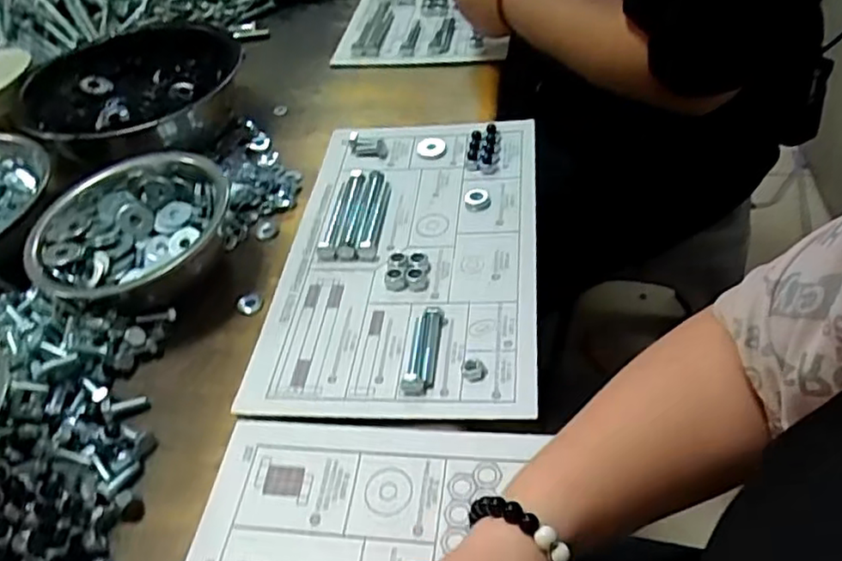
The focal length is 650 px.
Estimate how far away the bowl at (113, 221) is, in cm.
57.9
